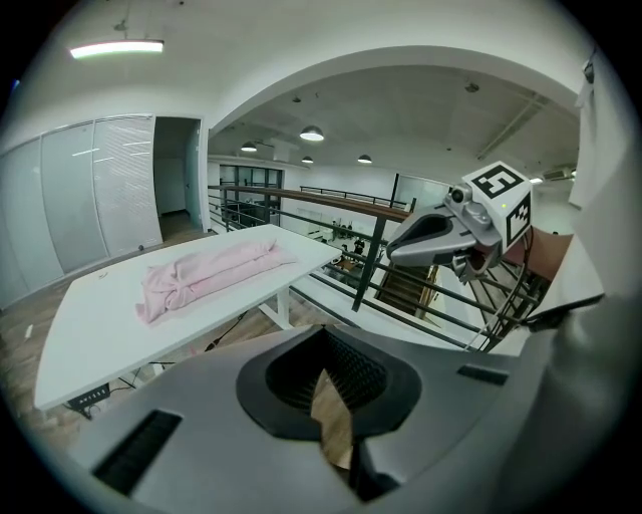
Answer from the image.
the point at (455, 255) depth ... 14.7 cm
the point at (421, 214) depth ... 19.7 cm
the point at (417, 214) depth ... 20.2 cm
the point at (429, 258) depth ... 15.7 cm
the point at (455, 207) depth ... 16.1 cm
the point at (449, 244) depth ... 14.6 cm
